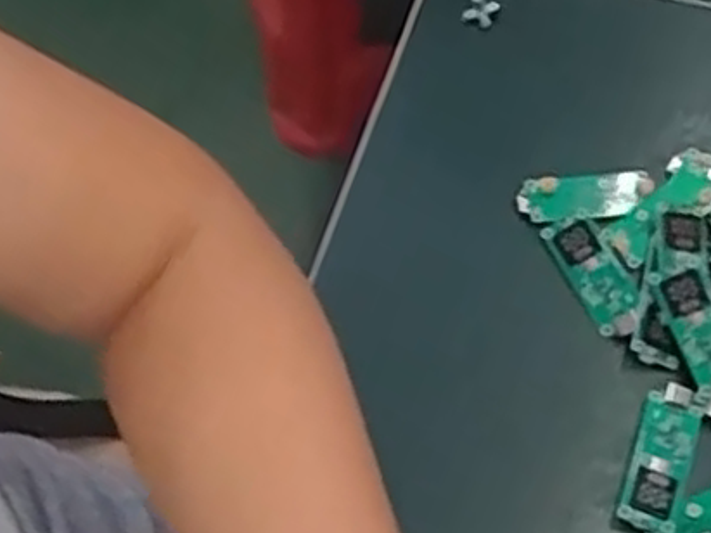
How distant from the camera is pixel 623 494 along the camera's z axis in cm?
36.5

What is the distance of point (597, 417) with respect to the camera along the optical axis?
384 mm

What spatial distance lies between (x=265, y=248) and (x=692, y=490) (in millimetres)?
163

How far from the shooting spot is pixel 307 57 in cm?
126.3

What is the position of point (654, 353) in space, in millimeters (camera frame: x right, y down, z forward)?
(106, 31, 386)

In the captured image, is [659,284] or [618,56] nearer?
[659,284]

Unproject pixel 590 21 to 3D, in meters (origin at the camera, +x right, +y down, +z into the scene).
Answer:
(0.105, -0.109, 0.485)

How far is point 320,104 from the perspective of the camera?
1.30 metres

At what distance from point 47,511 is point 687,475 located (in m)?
0.29

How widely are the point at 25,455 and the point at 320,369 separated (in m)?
0.25

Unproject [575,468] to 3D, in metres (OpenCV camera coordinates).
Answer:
(0.075, 0.069, 0.375)

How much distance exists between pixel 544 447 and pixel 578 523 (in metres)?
0.03

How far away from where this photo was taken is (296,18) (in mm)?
1233

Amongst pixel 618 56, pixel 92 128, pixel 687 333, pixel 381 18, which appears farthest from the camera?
pixel 381 18

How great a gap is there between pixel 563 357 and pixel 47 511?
25.1 cm

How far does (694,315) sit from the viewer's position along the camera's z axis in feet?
1.26

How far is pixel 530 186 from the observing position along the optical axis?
0.42m

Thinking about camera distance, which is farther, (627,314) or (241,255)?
(627,314)

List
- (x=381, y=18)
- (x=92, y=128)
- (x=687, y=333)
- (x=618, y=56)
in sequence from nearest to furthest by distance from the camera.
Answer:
(x=92, y=128)
(x=687, y=333)
(x=618, y=56)
(x=381, y=18)

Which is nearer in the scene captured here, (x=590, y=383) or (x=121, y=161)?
(x=121, y=161)

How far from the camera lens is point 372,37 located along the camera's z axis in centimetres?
115.5

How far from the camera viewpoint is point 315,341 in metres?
0.34

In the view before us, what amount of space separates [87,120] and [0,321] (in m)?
0.39
